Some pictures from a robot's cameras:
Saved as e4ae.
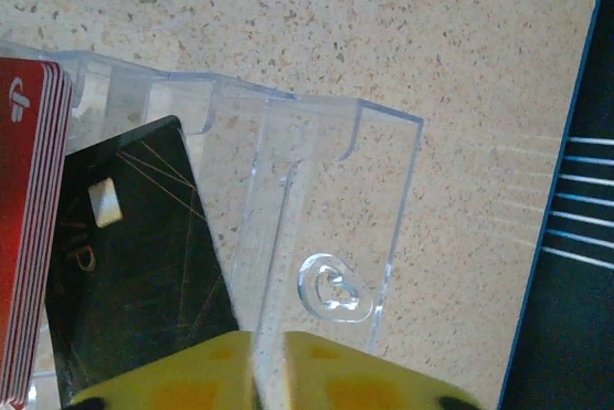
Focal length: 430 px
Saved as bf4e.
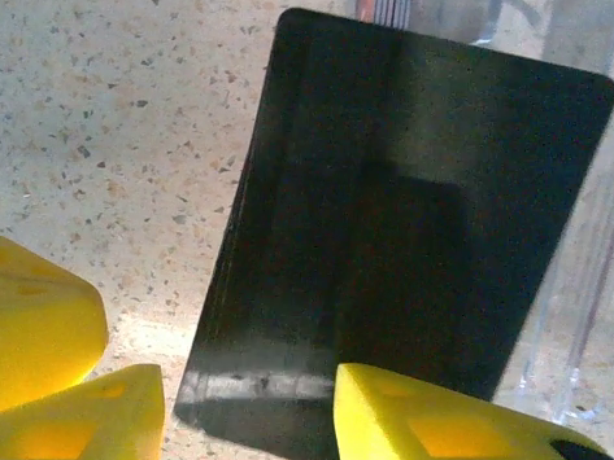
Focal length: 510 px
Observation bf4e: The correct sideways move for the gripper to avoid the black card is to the left.
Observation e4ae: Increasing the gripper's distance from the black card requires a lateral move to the right.
